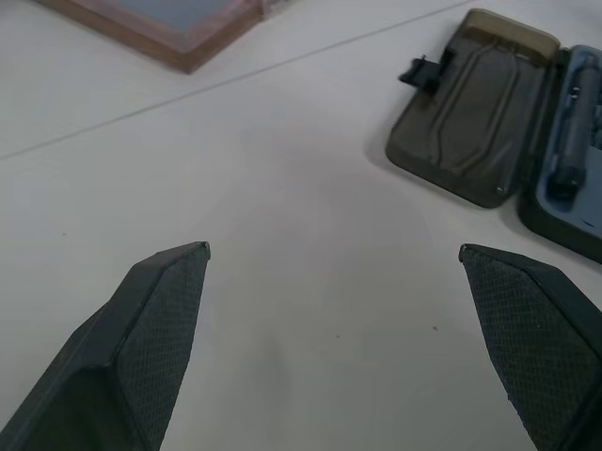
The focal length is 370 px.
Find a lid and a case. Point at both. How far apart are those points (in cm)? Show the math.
Lid: at (465, 133), depth ~ 24.8 cm
Case: at (500, 121), depth ~ 25.9 cm
Gap in the image plane ~ 3.2 cm
Depth gap = 25.9 - 24.8 = 1.1 cm
Distance = sqrt(gap in the image plane**2 + depth gap**2) = sqrt(3.2**2 + 1.1**2) = 3.4 cm
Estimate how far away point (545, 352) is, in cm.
6.8
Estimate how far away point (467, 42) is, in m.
0.307
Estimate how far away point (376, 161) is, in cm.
23.6
